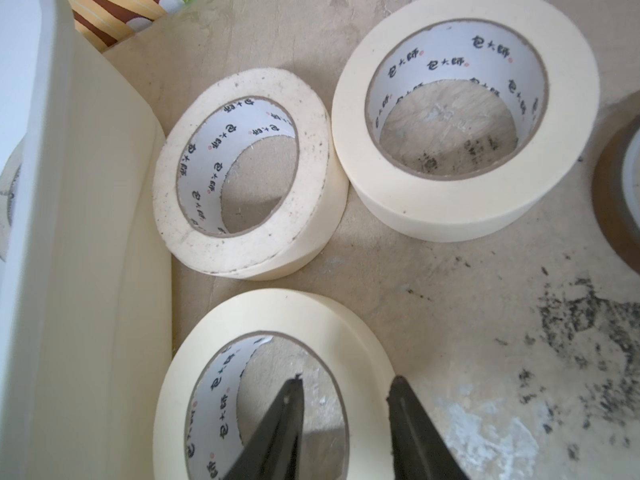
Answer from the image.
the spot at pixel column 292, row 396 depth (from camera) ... 8.4 cm
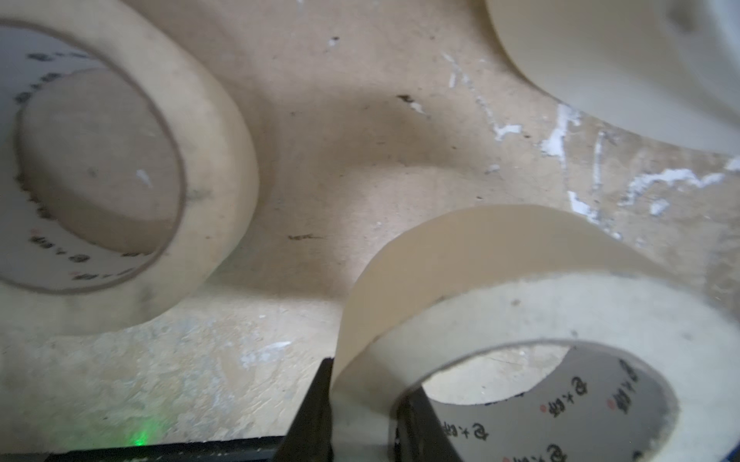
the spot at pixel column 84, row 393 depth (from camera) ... 13.6 cm
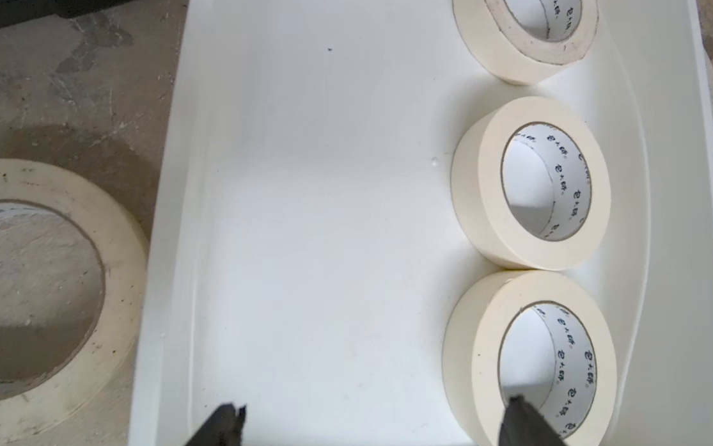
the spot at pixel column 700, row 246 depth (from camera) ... 27.4 cm
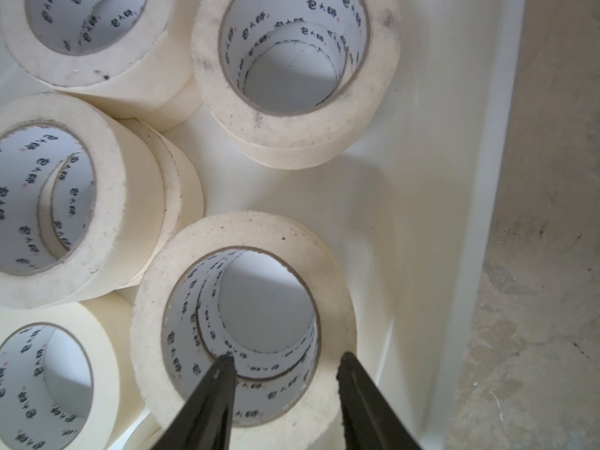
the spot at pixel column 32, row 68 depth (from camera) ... 13.6 cm
